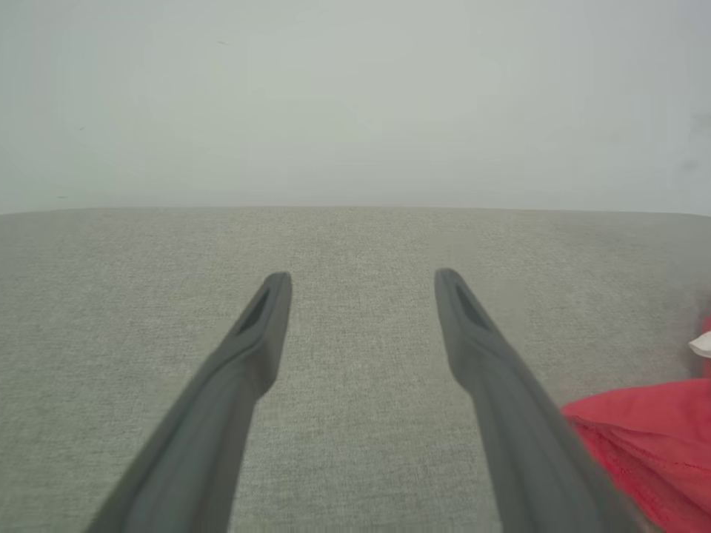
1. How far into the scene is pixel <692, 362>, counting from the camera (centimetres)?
The depth is 25.0 cm.
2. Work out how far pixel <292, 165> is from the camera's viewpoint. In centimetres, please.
Depth: 57.3 cm.
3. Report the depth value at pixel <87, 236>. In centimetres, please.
36.6 cm, roughly.
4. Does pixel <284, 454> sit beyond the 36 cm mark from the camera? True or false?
false
